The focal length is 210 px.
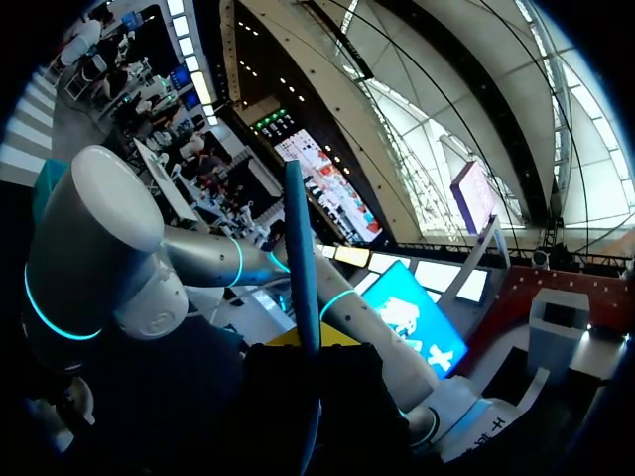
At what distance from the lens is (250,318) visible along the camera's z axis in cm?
332.8

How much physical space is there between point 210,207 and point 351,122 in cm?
420.8

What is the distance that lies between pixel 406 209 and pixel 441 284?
11.042 feet

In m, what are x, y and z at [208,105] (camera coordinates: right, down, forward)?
(-4.113, -5.297, 6.041)

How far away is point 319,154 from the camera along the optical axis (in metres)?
6.401

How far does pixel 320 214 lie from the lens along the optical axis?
673.1cm

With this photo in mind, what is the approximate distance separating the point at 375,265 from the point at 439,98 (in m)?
4.223

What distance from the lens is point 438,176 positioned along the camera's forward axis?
4.426 m

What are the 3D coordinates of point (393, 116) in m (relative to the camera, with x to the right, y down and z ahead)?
(1.984, -3.228, 4.392)

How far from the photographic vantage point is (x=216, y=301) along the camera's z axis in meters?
1.352

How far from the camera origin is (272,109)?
6.183 m

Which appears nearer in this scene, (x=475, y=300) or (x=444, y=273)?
(x=475, y=300)

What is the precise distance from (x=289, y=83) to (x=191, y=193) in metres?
5.021

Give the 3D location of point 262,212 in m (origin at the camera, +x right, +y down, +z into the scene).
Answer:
(-1.655, -0.942, 6.355)

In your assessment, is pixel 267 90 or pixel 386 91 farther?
pixel 267 90

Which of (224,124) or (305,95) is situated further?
(224,124)

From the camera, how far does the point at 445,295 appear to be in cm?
169.8

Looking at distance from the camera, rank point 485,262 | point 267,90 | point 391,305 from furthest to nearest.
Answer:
point 267,90
point 485,262
point 391,305

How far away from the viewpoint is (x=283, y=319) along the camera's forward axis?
94.78 inches

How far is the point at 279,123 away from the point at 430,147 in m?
4.819

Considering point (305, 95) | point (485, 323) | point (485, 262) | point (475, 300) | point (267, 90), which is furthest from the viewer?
point (267, 90)

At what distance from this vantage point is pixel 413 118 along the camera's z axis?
157.70 inches

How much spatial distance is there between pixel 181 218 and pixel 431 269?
12.435ft
